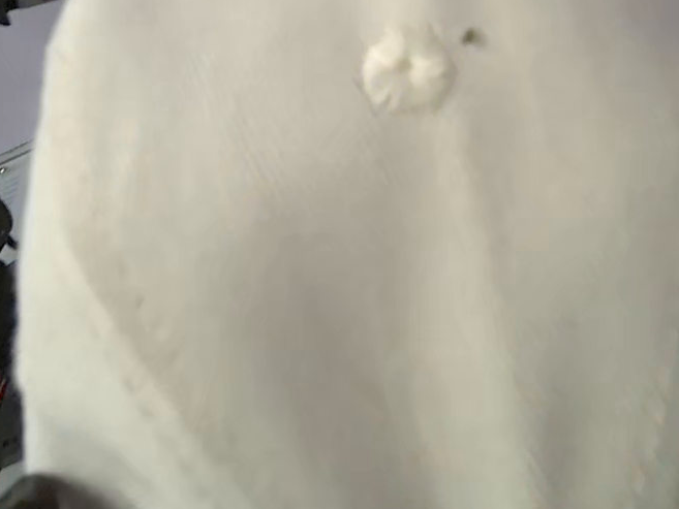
Operator: Depth reading at the spot at pixel (583, 260)?
Robot: ~0.072 m
Operator: Can you tell how far the spot at pixel (520, 224) is from the camera?
Robot: ~0.074 m
Operator: For this image, determine the depth of the spot at pixel (640, 168).
Robot: ~0.071 m
Operator: At what distance from the camera does the spot at pixel (107, 119) appear?
Robot: ~0.078 m
Operator: Depth estimate for the spot at pixel (267, 80), please.
Robot: ~0.078 m
